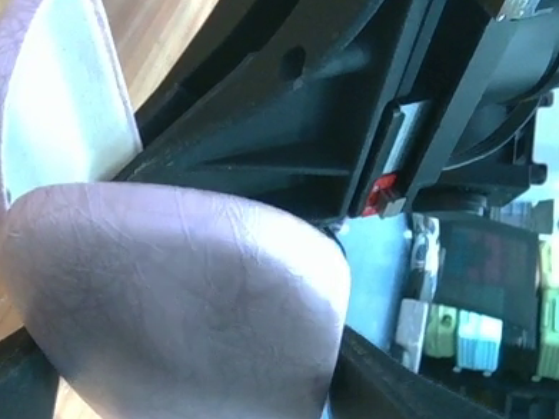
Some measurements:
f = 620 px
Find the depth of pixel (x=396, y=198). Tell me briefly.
Pixel (x=396, y=198) is at a depth of 7.9 in.

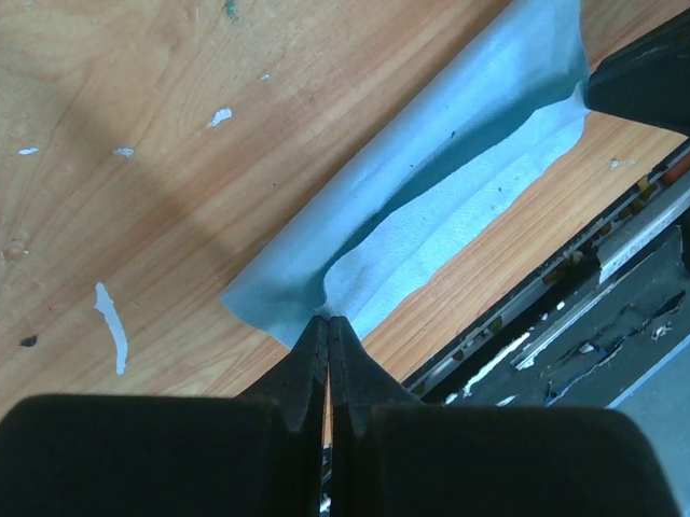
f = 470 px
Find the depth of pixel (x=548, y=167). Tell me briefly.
Pixel (x=548, y=167) is at a depth of 7.2 in.

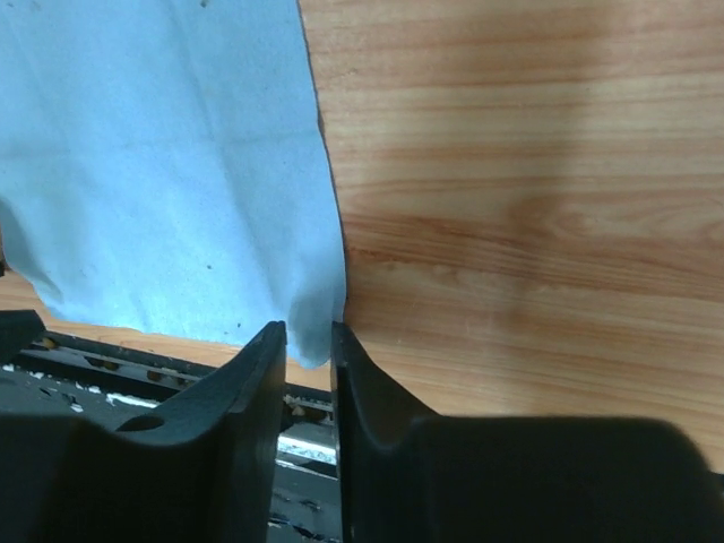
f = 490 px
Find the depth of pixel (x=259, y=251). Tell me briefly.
Pixel (x=259, y=251) is at a depth of 5.7 in.

